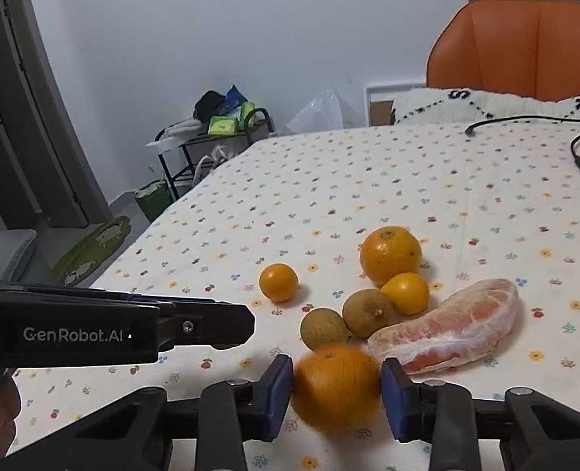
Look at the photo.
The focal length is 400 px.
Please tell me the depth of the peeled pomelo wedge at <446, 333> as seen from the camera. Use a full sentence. Relative to the camera, the peeled pomelo wedge at <446, 333> sits at a depth of 17.8 centimeters.
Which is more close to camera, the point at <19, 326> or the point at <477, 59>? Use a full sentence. In the comparison between the point at <19, 326> and the point at <477, 59>, the closer to the camera is the point at <19, 326>.
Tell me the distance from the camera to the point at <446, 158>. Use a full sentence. The point at <446, 158> lies at roughly 38.5 centimeters from the camera.
